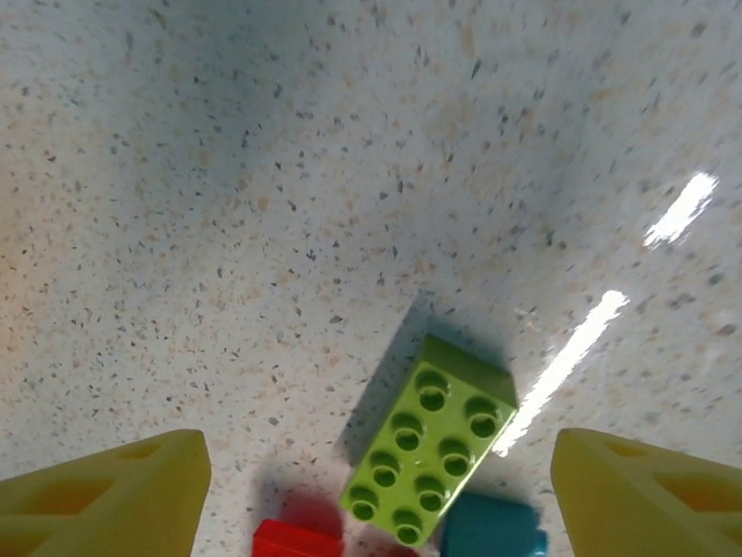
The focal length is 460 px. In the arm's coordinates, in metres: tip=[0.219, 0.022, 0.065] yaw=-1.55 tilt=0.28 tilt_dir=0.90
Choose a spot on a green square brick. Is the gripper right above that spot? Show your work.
Green square brick: pixel (457, 403)
Where the gripper would land: (410, 358)
Offset right in the picture ≈ 0.014 m
Offset up in the picture ≈ -0.010 m
Picture right, in the arm's axes = (cos(yaw), sin(yaw)) = (cos(-1.55), sin(-1.55)) = (0.021, -1.000)
Picture up, in the arm's axes = (-sin(yaw), cos(yaw)) = (1.000, 0.021)
Move = offset right * picture right + offset up * picture up = 0.014 * (0.021, -1.000) + (-0.010) * (1.000, 0.021) = (-0.010, -0.014) m
New position = tip + move = (0.219, 0.022) + (-0.010, -0.014) = (0.209, 0.008) m
Distance to move = sqrt((-0.010)^2 + (-0.014)^2) = 0.017 m
Lined up (within 0.02 m)? 0.017 < 0.02, so yes
